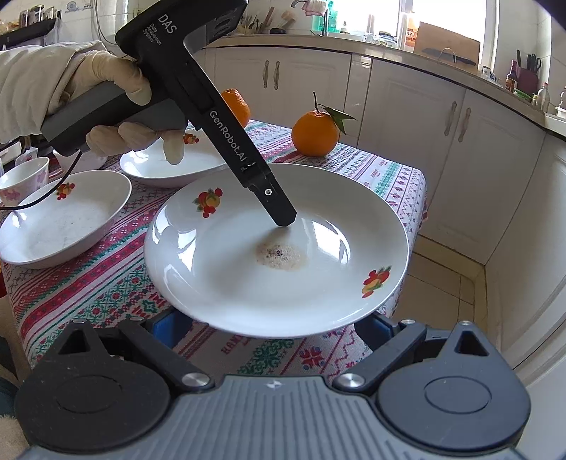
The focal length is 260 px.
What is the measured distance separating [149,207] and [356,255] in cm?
23.4

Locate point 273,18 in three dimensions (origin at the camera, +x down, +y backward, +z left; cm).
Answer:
(-145.0, -124.1, 0.2)

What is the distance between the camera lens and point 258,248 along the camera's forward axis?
0.177 m

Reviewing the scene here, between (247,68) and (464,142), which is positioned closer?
(464,142)

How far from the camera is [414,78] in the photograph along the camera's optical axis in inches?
29.06

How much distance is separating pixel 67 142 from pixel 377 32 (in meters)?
1.522

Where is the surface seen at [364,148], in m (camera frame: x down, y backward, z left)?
(-0.401, -1.019, -0.381)

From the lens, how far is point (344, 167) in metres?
0.414

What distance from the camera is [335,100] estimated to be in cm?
97.3

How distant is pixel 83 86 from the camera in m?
0.129

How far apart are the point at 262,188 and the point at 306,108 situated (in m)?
1.075

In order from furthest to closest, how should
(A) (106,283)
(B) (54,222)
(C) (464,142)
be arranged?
(C) (464,142) > (B) (54,222) > (A) (106,283)

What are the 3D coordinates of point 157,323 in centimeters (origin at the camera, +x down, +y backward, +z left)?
(3.2, -9.6, 4.7)

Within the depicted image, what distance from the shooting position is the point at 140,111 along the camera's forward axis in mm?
146

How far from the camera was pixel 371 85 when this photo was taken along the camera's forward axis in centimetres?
85.0

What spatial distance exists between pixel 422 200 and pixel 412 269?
29.85 inches

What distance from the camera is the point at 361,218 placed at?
0.183 meters

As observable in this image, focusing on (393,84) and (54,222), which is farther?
(393,84)

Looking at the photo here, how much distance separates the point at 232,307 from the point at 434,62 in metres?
1.016

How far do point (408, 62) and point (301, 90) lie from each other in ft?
1.618

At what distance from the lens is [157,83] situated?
13.4cm

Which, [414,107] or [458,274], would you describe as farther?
[458,274]

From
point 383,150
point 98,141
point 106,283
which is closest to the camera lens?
point 98,141
